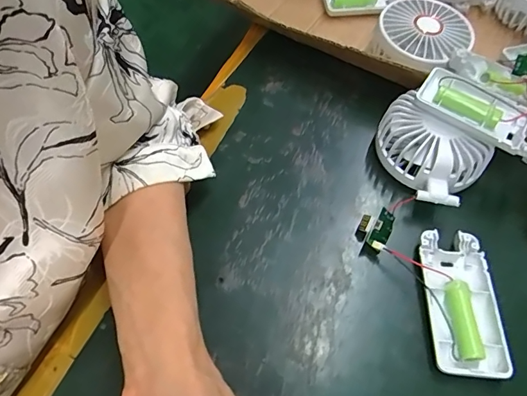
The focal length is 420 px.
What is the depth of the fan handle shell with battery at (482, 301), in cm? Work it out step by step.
Endpoints: (459, 230), (483, 378)
Real span ≈ 10.4 cm
Apparent span = √((483 − 459)² + (378 − 230)²) = 150 px
Distance = focal length × real span ÷ apparent span = 420 × 10.4 ÷ 150 = 29.1 cm
